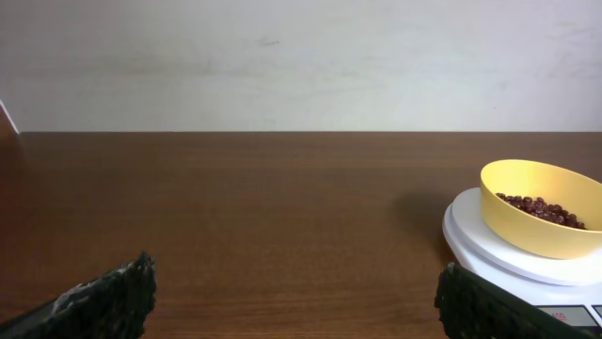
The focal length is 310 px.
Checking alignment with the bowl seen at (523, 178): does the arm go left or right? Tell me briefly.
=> Right for the bowl seen at (523, 178).
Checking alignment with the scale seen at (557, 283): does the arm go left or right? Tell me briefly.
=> Right for the scale seen at (557, 283).
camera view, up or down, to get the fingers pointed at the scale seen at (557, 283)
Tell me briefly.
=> Down, as the camera sees it.
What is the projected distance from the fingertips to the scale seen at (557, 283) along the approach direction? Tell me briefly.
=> 0.126 metres.
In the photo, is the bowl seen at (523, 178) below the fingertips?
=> No.
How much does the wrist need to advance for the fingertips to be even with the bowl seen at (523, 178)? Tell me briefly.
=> It's 0.235 metres.
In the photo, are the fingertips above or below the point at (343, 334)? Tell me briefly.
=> In the photo, the fingertips are above the point at (343, 334).
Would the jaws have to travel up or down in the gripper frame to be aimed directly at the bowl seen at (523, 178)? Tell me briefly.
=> You'd move down.
